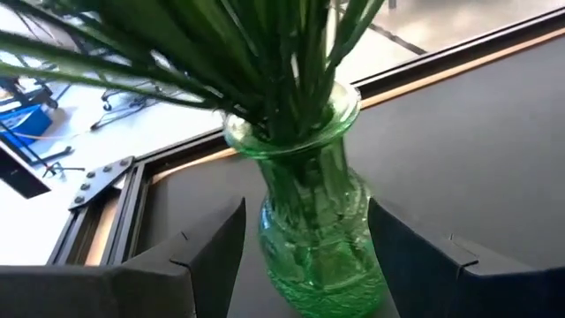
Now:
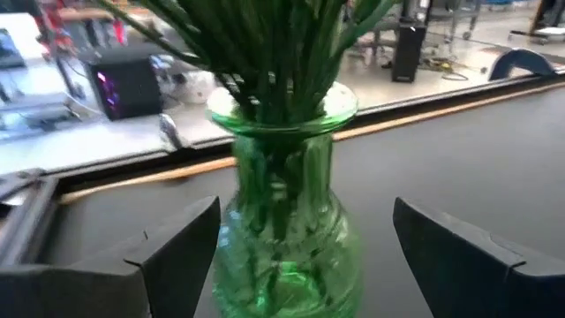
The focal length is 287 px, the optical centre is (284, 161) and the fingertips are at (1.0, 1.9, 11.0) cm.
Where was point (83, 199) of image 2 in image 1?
[166, 179]
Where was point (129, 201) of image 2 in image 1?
[200, 179]
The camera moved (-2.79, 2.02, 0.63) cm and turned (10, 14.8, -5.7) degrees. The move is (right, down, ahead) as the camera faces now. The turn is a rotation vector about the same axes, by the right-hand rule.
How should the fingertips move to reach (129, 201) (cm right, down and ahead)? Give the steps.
Match in image 1: (200, 179)
Lens distortion: small
Without the rotation = (200, 179) rotated by (-10, -14.8, 5.7) degrees = (103, 222)
Disparity in x = 103 − 129 = -26 px
Pixels from centre = 103 − 284 = -181 px
Depth = (focal length × move right − pixels from centre × move ahead) / disparity = (287 × (-2.79) − (-181) × 0.63) / (-26) = (-800.73 − (-114.03)) / (-26) = -686.7 / (-26) = 26.4 cm
Right of the camera = (x − centre x) × depth / focal length = (129 − 284) × 26.4 / 287 = -14.3 cm
Down from the camera = (y − centre y) × depth / focal length = (201 − 161) × 26.4 / 287 = 3.7 cm
From the fingertips = (right, down, depth) − fingertips = (-14.3, 3.7, 26.4) − (1.0, 1.9, 11.0) = (-15.3, 1.8, 15.4) cm
Would closing now pinch that exact spot? no
